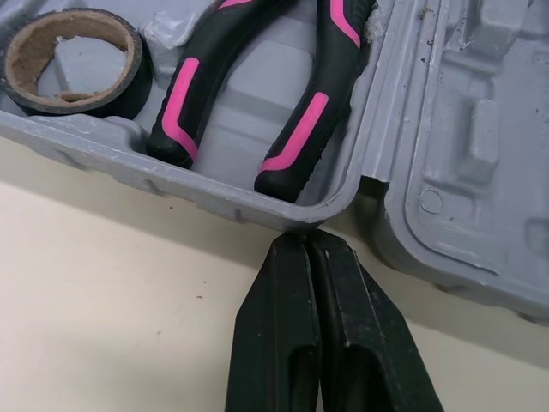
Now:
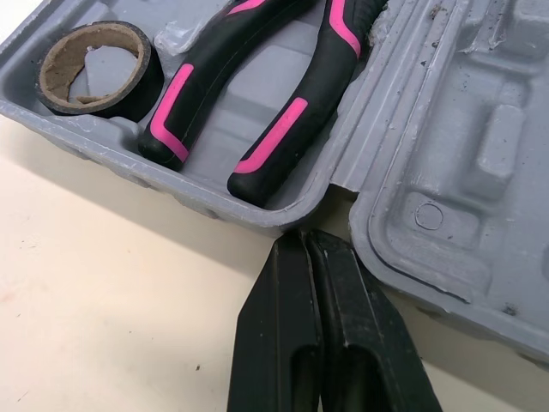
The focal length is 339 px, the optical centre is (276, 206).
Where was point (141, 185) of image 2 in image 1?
[145, 190]
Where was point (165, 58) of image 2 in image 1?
[159, 52]
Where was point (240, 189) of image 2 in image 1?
[274, 186]
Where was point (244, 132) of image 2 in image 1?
[250, 129]
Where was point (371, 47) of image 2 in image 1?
[369, 44]
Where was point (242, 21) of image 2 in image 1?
[239, 15]
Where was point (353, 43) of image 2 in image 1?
[356, 39]
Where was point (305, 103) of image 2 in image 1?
[326, 97]
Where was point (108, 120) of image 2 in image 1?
[105, 120]
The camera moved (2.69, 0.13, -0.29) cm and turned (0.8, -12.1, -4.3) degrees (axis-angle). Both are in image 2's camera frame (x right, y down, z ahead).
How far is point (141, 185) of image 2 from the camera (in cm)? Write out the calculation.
Same point in image 1: (145, 190)
Lens distortion: small
Without the rotation = (145, 190) rotated by (-0.8, 12.1, 4.3) degrees = (223, 189)
Parallax in x = 223 - 141 = 82 px
Pixels from centre = 223 - 276 = -53 px
Depth = (focal length * move right - pixels from centre * move ahead) / parallax = (339 * 2.69 - (-53) * (-0.29)) / 82 = (911.91 - 15.37) / 82 = 896.54 / 82 = 10.9 cm
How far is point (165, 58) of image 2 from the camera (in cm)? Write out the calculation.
Same point in image 1: (159, 52)
Lens distortion: small
Without the rotation = (159, 52) rotated by (-0.8, 12.1, 4.3) degrees = (246, 59)
Parallax in x = 246 - 165 = 81 px
Pixels from centre = 246 - 276 = -30 px
Depth = (focal length * move right - pixels from centre * move ahead) / parallax = (339 * 2.69 - (-30) * (-0.29)) / 81 = (911.91 - 8.7) / 81 = 903.21 / 81 = 11.2 cm
